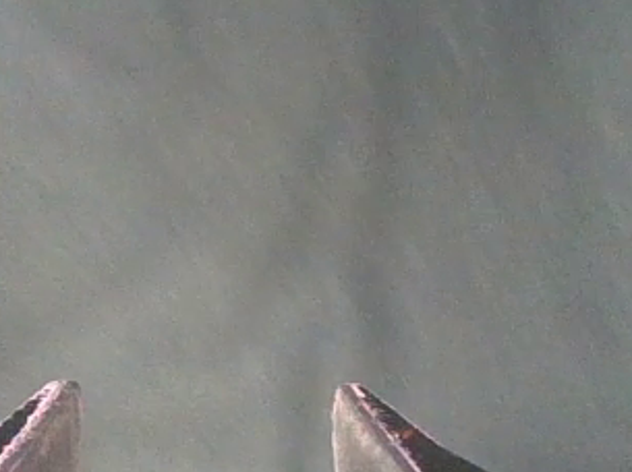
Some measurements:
What is the depth value of point (359,359)? Answer in centimeters. Digits only.

25.1

For point (535,46) and point (166,352), whose distance to the camera is larger?

point (166,352)

How far back from the lens is point (90,315)? Answer in centimeters. Digits only.

25.7

Guess how far point (521,179) is from the lens. Answer in centimeters. Digits only.

22.9

